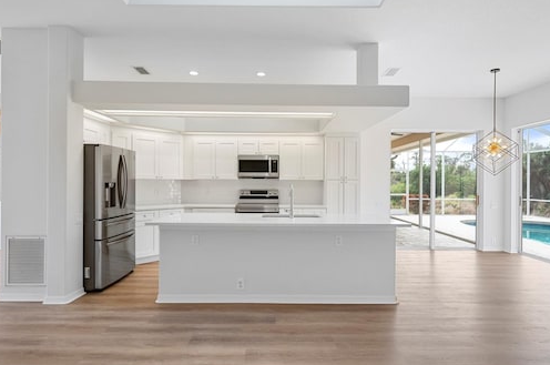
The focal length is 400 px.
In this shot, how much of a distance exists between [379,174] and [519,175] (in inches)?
99.7

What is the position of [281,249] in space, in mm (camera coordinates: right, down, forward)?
(67, 743, 4403)

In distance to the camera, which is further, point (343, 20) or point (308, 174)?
point (308, 174)

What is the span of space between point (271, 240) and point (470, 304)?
7.45 ft

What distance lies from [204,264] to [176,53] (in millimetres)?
2657

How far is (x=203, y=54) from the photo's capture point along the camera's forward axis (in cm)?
507

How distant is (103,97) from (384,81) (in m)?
4.18

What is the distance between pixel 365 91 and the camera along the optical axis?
177 inches

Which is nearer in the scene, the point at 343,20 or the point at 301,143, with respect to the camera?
the point at 343,20

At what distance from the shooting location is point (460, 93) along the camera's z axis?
7.38 meters

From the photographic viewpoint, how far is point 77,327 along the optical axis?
11.5ft

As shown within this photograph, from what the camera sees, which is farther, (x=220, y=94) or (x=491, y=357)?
(x=220, y=94)

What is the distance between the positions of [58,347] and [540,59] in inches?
251

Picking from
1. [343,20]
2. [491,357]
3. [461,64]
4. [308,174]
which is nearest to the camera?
[491,357]

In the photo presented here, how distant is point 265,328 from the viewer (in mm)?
3512

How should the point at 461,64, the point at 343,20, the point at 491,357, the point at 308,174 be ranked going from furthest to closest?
the point at 308,174 > the point at 461,64 > the point at 343,20 > the point at 491,357

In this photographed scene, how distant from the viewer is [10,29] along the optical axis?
14.0 feet

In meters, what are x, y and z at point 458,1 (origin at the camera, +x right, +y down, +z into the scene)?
(1.64, -1.62, 3.59)

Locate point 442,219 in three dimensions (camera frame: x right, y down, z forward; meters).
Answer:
(3.40, 0.74, 8.06)

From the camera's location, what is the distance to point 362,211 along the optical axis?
301 inches

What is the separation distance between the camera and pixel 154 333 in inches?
133

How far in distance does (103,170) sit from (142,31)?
65.0 inches

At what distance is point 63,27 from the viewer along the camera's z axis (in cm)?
419
